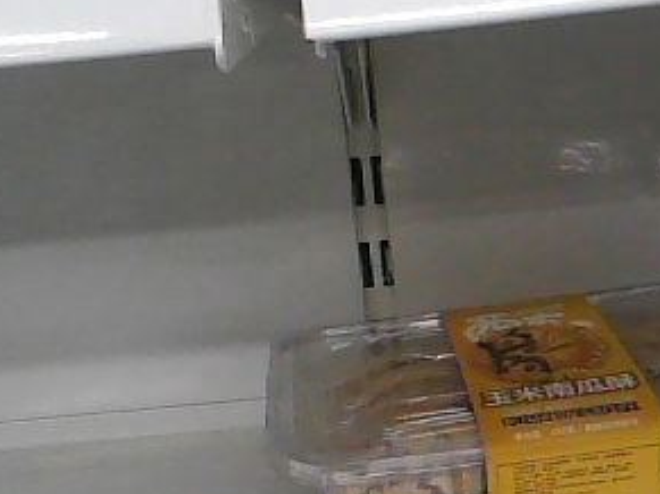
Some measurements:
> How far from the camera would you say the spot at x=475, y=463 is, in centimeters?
43.2 centimeters
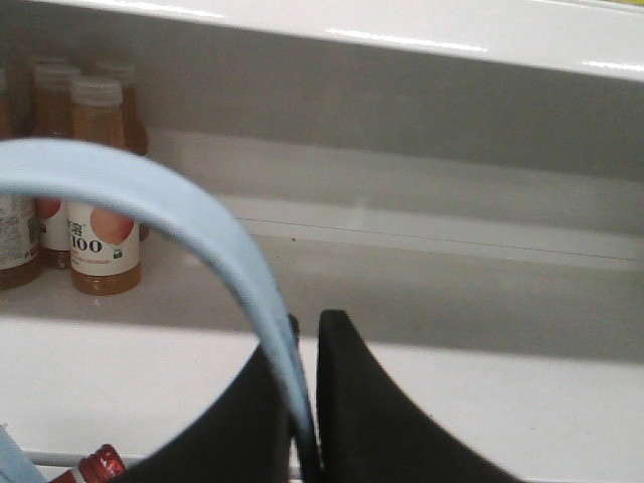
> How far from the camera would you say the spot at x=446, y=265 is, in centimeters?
62.4 centimeters
